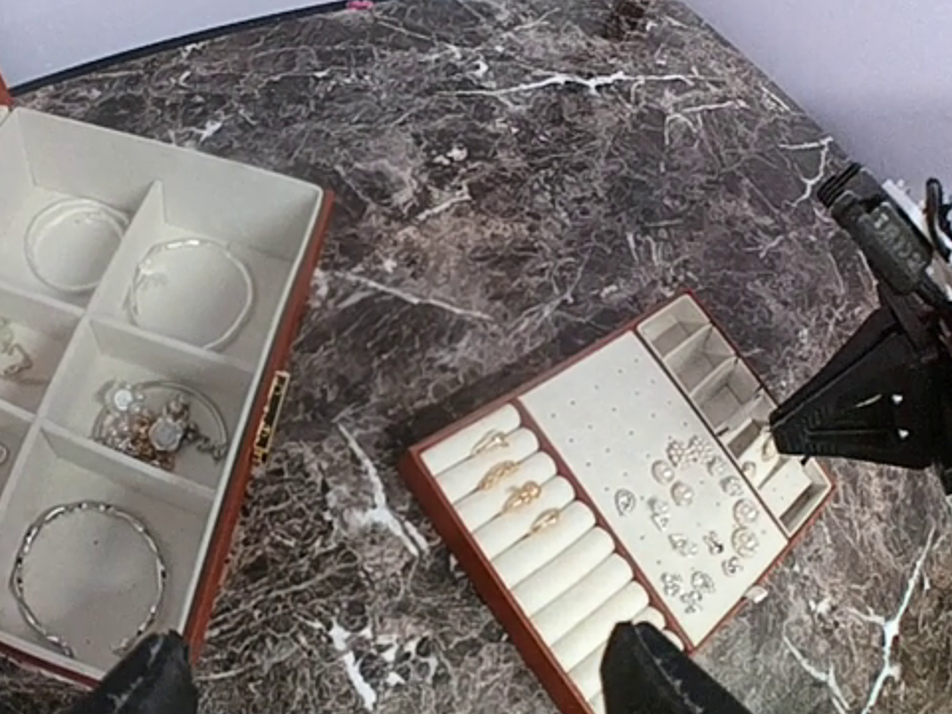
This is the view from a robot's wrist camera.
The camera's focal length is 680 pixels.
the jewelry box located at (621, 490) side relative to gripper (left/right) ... right
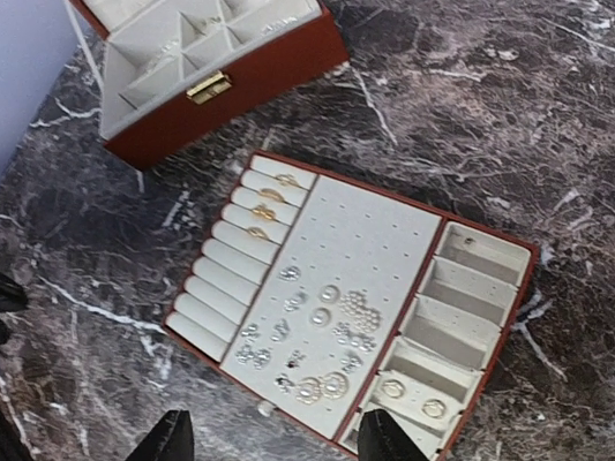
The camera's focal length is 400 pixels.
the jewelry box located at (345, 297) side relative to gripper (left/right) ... right
